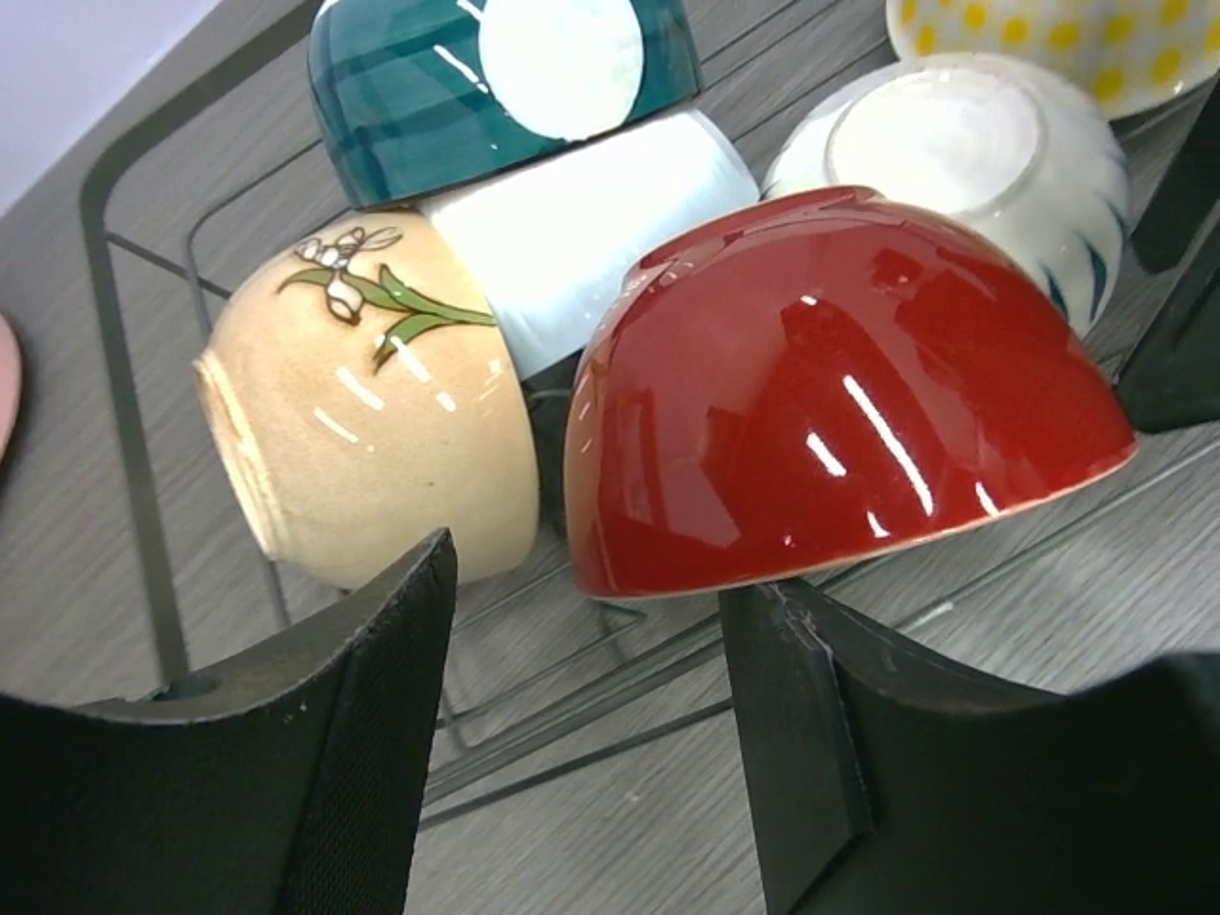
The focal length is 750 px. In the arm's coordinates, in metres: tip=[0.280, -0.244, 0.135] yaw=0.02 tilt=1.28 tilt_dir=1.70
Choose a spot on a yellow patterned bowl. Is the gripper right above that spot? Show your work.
Yellow patterned bowl: at (1133, 52)
Going straight down, the gripper lands at: (594, 553)
Gap right in the image ~ 0.148 m
Gap up in the image ~ 0.159 m
Image right, in the arm's axes = (cos(yaw), sin(yaw)) = (cos(0.02), sin(0.02)) = (1.000, 0.020)
Image up, in the arm's axes = (-sin(yaw), cos(yaw)) = (-0.020, 1.000)
Move = gap right * image right + gap up * image up = 0.148 * (1.000, 0.020) + 0.159 * (-0.020, 1.000) = (0.145, 0.162) m
Goal = tip + move = (0.280, -0.244) + (0.145, 0.162) = (0.425, -0.082) m
Length of the move = sqrt(0.145**2 + 0.162**2) = 0.217 m
Lined up (within 0.02 m)? 0.217 >= 0.02, so no
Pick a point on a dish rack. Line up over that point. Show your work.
Dish rack: at (607, 671)
Going straight down, the gripper lands at: (594, 553)
Gap right in the image ~ -0.037 m
Gap up in the image ~ -0.009 m
Image right, in the arm's axes = (cos(yaw), sin(yaw)) = (cos(0.02), sin(0.02)) = (1.000, 0.020)
Image up, in the arm's axes = (-sin(yaw), cos(yaw)) = (-0.020, 1.000)
Move = gap right * image right + gap up * image up = -0.037 * (1.000, 0.020) + (-0.009) * (-0.020, 1.000) = (-0.037, -0.010) m
Goal = tip + move = (0.280, -0.244) + (-0.037, -0.010) = (0.243, -0.254) m
Length of the move = sqrt((-0.037)**2 + (-0.010)**2) = 0.038 m
Lined up before moving (within 0.02 m)? 0.038 >= 0.02, so no
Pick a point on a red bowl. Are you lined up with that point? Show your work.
Red bowl: at (824, 382)
Going straight down, the gripper lands at: (594, 553)
Gap right in the image ~ 0.047 m
Gap up in the image ~ 0.019 m
Image right, in the arm's axes = (cos(yaw), sin(yaw)) = (cos(0.02), sin(0.02)) = (1.000, 0.020)
Image up, in the arm's axes = (-sin(yaw), cos(yaw)) = (-0.020, 1.000)
Move = gap right * image right + gap up * image up = 0.047 * (1.000, 0.020) + 0.019 * (-0.020, 1.000) = (0.047, 0.020) m
Goal = tip + move = (0.280, -0.244) + (0.047, 0.020) = (0.327, -0.224) m
Length of the move = sqrt(0.047**2 + 0.020**2) = 0.051 m
Lined up (within 0.02 m)? 0.051 >= 0.02, so no
